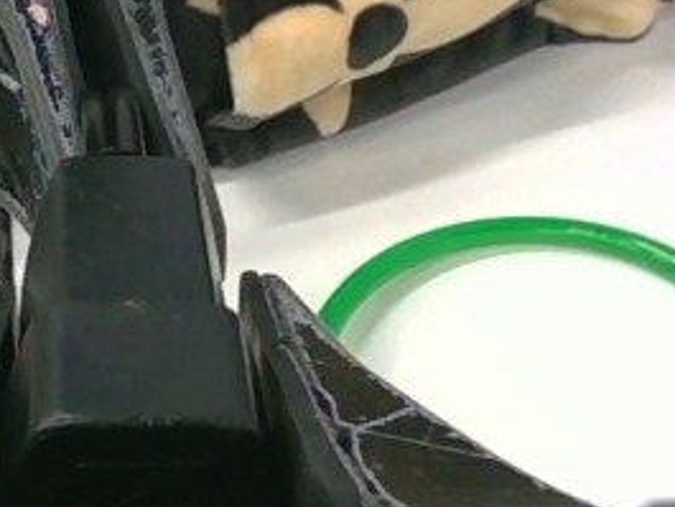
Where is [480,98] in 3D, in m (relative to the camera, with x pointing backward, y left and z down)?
(-0.570, -0.069, -0.079)

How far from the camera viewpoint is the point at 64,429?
88 millimetres

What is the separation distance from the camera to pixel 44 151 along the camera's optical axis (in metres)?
0.164

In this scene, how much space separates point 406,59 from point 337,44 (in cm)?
5.2

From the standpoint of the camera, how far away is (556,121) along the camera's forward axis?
55.5 centimetres

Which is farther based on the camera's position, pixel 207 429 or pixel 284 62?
pixel 284 62

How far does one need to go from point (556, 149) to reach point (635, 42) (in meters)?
0.093

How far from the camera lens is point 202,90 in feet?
1.632

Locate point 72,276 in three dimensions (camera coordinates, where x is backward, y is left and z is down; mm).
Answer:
(-107, 26, 2)

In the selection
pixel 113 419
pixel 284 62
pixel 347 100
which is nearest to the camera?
pixel 113 419

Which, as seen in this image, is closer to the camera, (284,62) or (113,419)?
(113,419)

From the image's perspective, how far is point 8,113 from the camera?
7.04 inches

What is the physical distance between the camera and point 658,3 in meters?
0.584

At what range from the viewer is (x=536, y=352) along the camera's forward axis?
0.461 m

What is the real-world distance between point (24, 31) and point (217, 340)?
0.257 feet

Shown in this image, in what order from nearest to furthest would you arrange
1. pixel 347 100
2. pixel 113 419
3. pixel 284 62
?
1. pixel 113 419
2. pixel 284 62
3. pixel 347 100

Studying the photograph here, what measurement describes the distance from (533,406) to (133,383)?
365 mm

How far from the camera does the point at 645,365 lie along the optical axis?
1.496ft

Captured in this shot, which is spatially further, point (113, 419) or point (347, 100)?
point (347, 100)

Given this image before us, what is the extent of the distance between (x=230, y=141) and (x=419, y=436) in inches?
17.38

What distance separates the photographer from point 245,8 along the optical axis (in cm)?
46.6

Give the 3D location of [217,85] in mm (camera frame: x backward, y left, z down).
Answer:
(-494, 55, -76)

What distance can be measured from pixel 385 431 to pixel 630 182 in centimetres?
45.1
